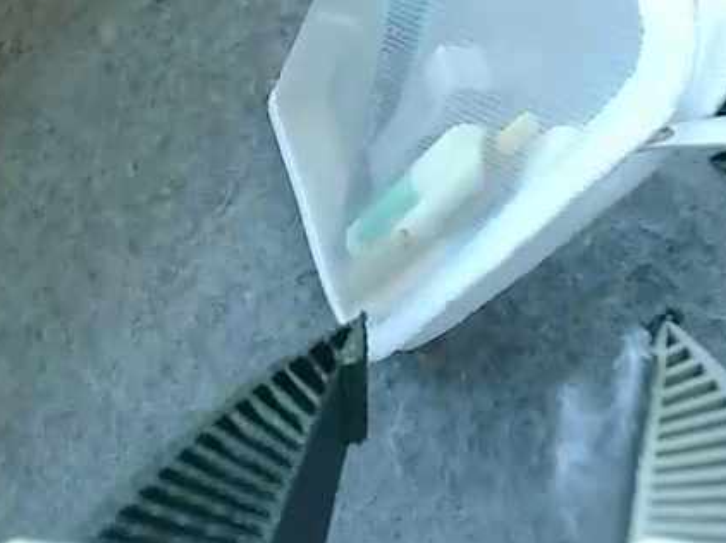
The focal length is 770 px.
[INFO] range the point at x=513, y=344 to the point at x=442, y=377 (centimeters): 3.0
[INFO] which nearer the point at x=160, y=21 or the point at x=227, y=440: point at x=227, y=440
[INFO] nearer the camera, the point at x=183, y=497 or the point at x=274, y=86: point at x=183, y=497
[INFO] nearer item, the point at x=442, y=377 vs the point at x=61, y=21: point at x=442, y=377
[INFO] the point at x=513, y=344 distance to camera (centimeters): 28.9
